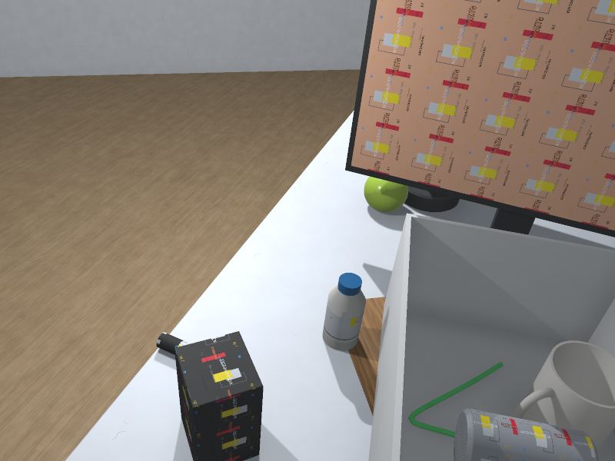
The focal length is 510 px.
Query: How far away from the viewer does the monitor @ 493,106 sit?
Result: 71.7 centimetres
Query: Now determine: the surface at 466,48 or the box @ 220,399, which is farther from the camera?
Result: the surface at 466,48
Query: How far off is the mug @ 583,378 from whoever took this picture?
Result: 61.6 centimetres
Query: what is the distance from camera to the bottle @ 344,313 minus the distance to the surface at 378,422
Result: 11.3 centimetres
Query: Compute the depth of the surface at 439,322 in camera coordinates.
Result: 75.6 centimetres
Query: the depth at the surface at 506,120?
Result: 72.1 centimetres
Query: What is the distance between the camera and the surface at 533,41?
Result: 65.6 centimetres
Query: Compute the depth of the surface at 225,223 in camera coordinates.
Result: 215.0 centimetres
